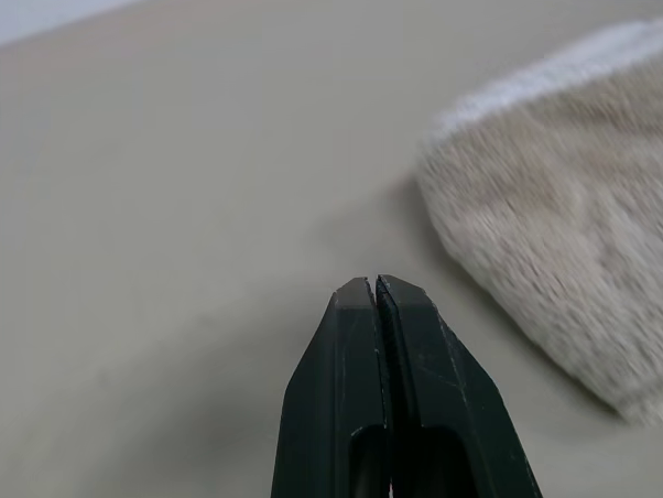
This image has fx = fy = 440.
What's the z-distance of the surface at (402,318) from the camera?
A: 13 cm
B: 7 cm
B
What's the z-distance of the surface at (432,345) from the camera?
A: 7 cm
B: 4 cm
A
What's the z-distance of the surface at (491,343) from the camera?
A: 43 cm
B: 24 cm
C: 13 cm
C
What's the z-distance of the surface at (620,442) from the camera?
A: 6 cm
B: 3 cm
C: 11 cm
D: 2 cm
C
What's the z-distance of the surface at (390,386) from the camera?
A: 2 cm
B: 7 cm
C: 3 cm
B
